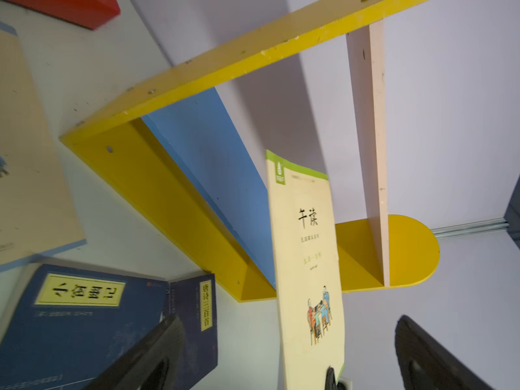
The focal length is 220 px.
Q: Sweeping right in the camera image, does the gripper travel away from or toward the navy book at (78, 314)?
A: away from
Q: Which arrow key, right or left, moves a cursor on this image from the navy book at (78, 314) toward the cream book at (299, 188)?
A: right
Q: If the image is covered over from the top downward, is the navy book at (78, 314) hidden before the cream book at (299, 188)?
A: no
